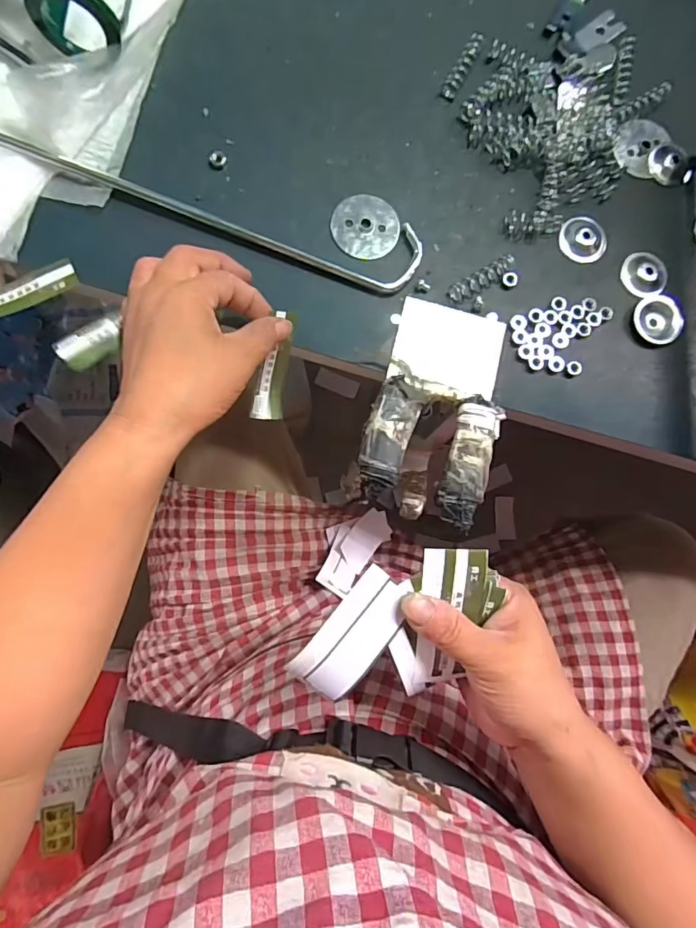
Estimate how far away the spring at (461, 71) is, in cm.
34.3
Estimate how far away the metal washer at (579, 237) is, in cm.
33.8
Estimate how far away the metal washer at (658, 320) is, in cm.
33.6
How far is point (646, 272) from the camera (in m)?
0.338
